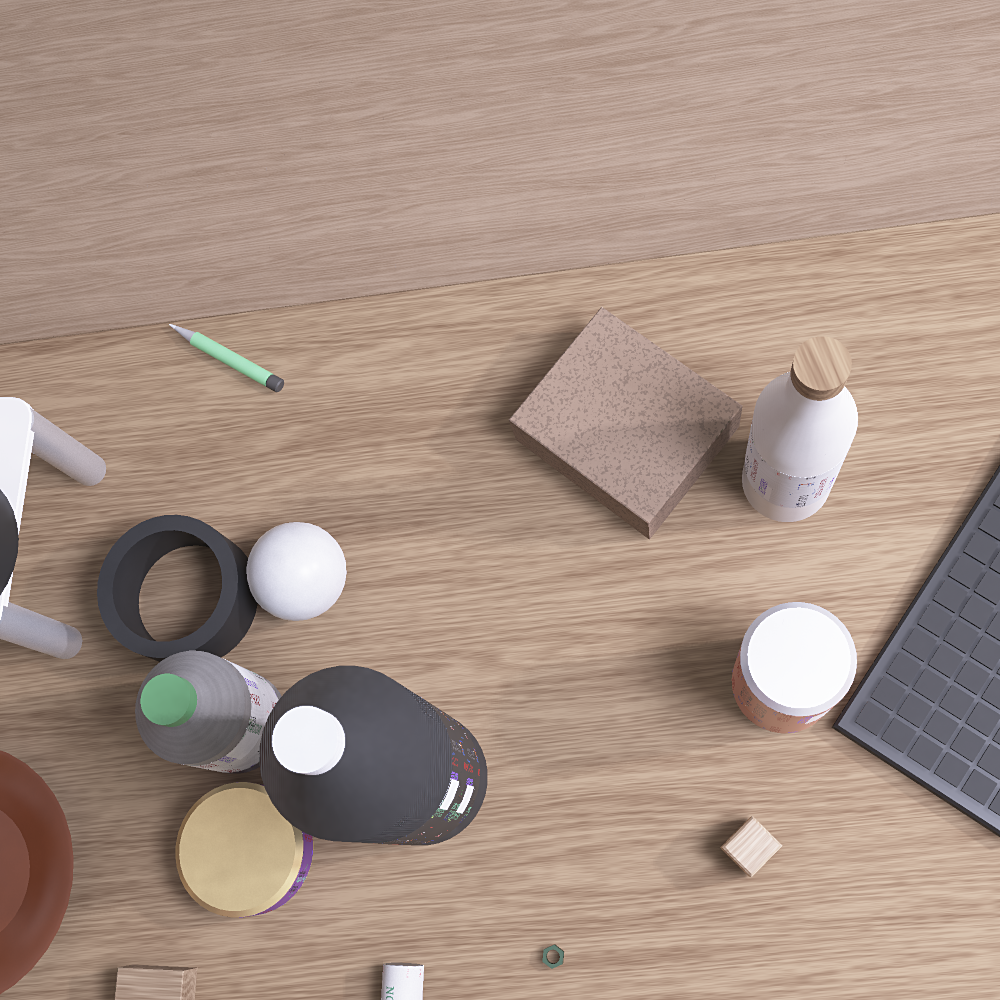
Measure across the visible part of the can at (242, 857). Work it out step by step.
Physical size ≈ 8.7 cm
Edge pixels: (193, 805), (285, 901)
Size in the image = √((285 - 193)² + (901 - 805)²) = 133 px
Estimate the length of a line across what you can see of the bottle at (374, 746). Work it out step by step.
Physical size ≈ 8.4 cm
Edge pixels: (369, 842), (378, 672)
Size in the image = √((378 - 369)² + (842 - 672)²) = 170 px
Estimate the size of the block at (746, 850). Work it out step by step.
Physical size ≈ 2.7 cm
Edge pixels: (735, 862), (766, 831)
Size in the image = √((766 - 735)² + (862 - 831)²) = 44 px
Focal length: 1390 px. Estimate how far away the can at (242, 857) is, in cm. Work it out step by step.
Distance from the camera = focal length × physical size / size in the image = 1390 × 8.7 / 133 = 90.9 cm
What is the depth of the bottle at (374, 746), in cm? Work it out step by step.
Distance from the camera = focal length × physical size / size in the image = 1390 × 8.4 / 170 = 68.7 cm
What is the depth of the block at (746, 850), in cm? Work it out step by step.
Distance from the camera = focal length × physical size / size in the image = 1390 × 2.7 / 44 = 85.3 cm
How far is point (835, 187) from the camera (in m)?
1.979
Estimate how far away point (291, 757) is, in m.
0.624
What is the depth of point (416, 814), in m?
0.721
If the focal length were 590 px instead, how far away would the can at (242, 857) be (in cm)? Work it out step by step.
Distance from the camera = focal length × physical size / size in the image = 590 × 8.7 / 133 = 38.6 cm
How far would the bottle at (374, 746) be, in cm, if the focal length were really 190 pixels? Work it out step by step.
Distance from the camera = focal length × physical size / size in the image = 190 × 8.4 / 170 = 9.4 cm
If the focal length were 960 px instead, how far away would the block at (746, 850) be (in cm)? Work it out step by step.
Distance from the camera = focal length × physical size / size in the image = 960 × 2.7 / 44 = 58.9 cm
